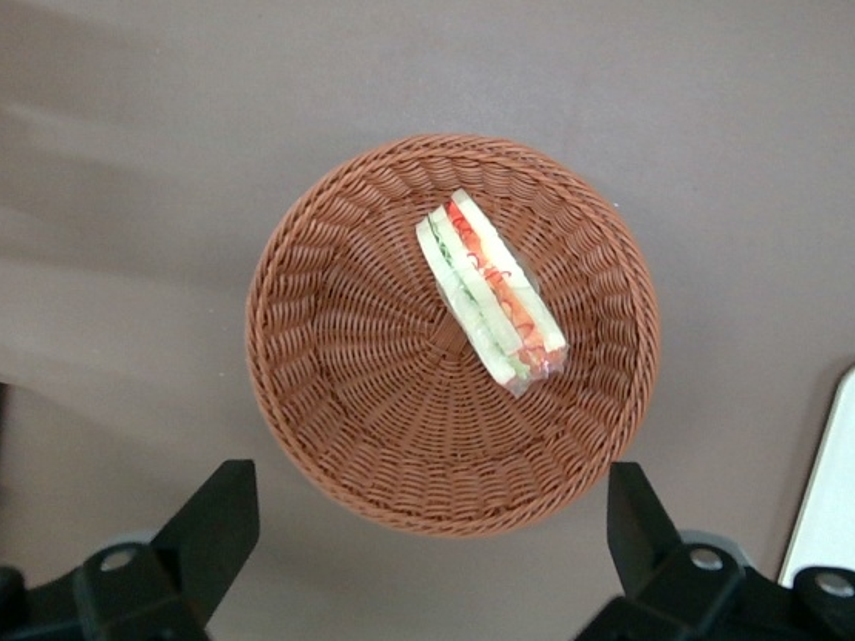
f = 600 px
Query: Does the reddish-brown wicker basket at (379, 401) have a width larger than 700 mm? (Y/N)
Result: N
Query: From the camera, how far is the reddish-brown wicker basket at (379, 401)?
Result: 474 mm
